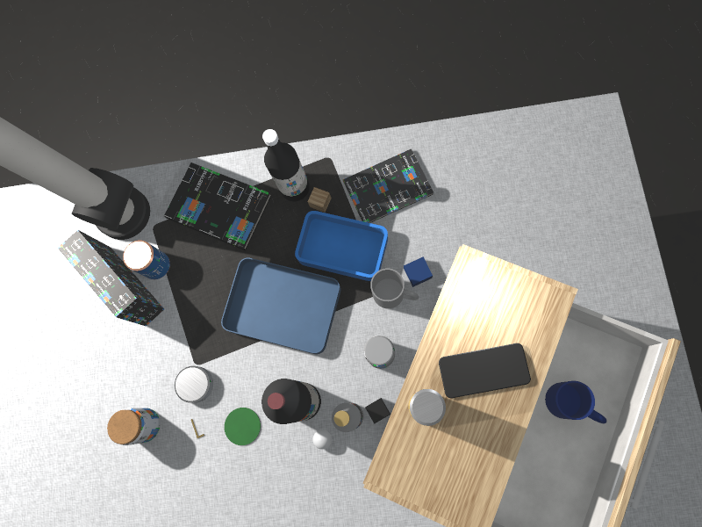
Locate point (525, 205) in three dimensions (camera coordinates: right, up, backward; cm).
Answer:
(42.8, 14.3, -145.6)

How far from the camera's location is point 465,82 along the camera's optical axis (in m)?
2.562

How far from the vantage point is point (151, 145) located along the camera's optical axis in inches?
102.98

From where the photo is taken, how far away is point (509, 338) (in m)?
1.015

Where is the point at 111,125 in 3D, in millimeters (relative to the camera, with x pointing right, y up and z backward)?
(-1071, 619, -2655)

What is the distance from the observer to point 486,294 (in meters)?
1.035

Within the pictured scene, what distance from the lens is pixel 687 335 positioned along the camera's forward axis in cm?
224.9

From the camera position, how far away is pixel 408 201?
1.468m

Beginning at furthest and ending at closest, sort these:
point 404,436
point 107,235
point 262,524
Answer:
1. point 107,235
2. point 262,524
3. point 404,436

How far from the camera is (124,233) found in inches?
58.54

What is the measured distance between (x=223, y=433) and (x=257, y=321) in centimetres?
27.3

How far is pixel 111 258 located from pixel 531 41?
2.025 metres

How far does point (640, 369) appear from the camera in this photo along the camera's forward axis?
107.7 cm

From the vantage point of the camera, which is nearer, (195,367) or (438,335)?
(438,335)

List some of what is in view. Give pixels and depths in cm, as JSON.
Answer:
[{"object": "block", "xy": [319, 199], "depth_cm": 145.8}, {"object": "bottle", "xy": [285, 168], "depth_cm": 131.5}, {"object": "book", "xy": [388, 186], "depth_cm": 148.1}, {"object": "can", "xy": [146, 260], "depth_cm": 138.6}]

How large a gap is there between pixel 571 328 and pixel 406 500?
449 millimetres

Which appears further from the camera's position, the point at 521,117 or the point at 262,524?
the point at 521,117

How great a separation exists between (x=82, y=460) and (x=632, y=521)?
1249mm
